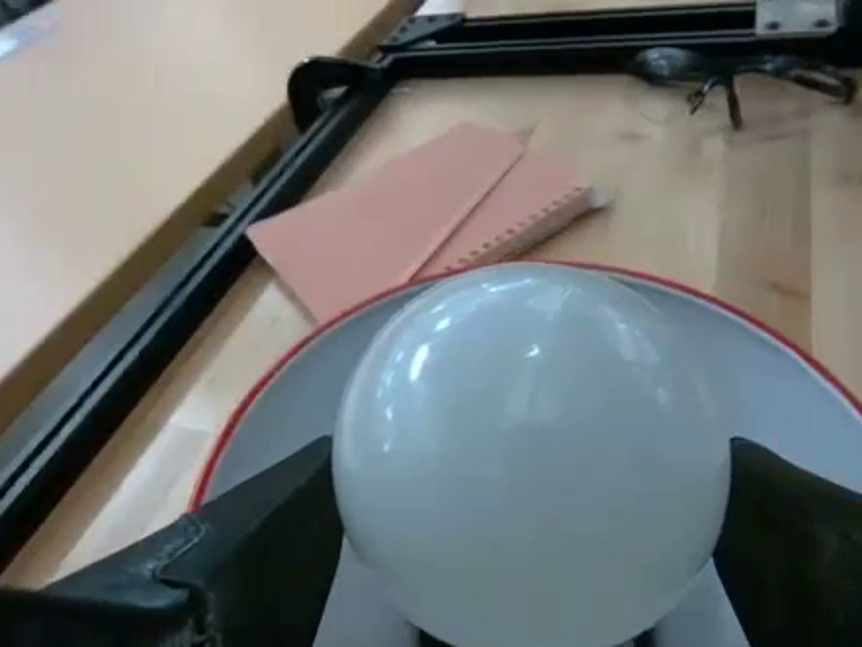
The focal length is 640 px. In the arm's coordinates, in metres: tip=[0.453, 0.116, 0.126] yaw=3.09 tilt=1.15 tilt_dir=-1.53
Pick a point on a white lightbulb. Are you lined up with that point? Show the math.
White lightbulb: pixel (530, 460)
Going straight down, the gripper lands at: (530, 468)
Offset right in the image: about 0.003 m
Offset up in the image: about -0.015 m
Image right, in the arm's axes = (cos(yaw), sin(yaw)) = (cos(3.09), sin(3.09)) = (-0.999, 0.052)
Image up, in the arm's axes = (-sin(yaw), cos(yaw)) = (-0.052, -0.999)
Move = offset right * image right + offset up * image up = 0.003 * (-0.999, 0.052) + (-0.015) * (-0.052, -0.999) = (-0.002, 0.015) m
New position = tip + move = (0.453, 0.116) + (-0.002, 0.015) = (0.451, 0.131) m
Length of the move = sqrt((-0.002)^2 + 0.015^2) = 0.015 m
Lined up (within 0.02 m)? 0.015 < 0.02, so yes
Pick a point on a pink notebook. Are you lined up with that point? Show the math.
Pink notebook: pixel (425, 208)
Going straight down, the gripper lands at: (530, 468)
Offset right in the image: about -0.060 m
Offset up in the image: about 0.271 m
Image right, in the arm's axes = (cos(yaw), sin(yaw)) = (cos(3.09), sin(3.09)) = (-0.999, 0.052)
Image up, in the arm's axes = (-sin(yaw), cos(yaw)) = (-0.052, -0.999)
Move = offset right * image right + offset up * image up = -0.060 * (-0.999, 0.052) + 0.271 * (-0.052, -0.999) = (0.046, -0.274) m
New position = tip + move = (0.453, 0.116) + (0.046, -0.274) = (0.499, -0.158) m
Length of the move = sqrt(0.046^2 + (-0.274)^2) = 0.278 m
Lined up (within 0.02 m)? 0.278 >= 0.02, so no
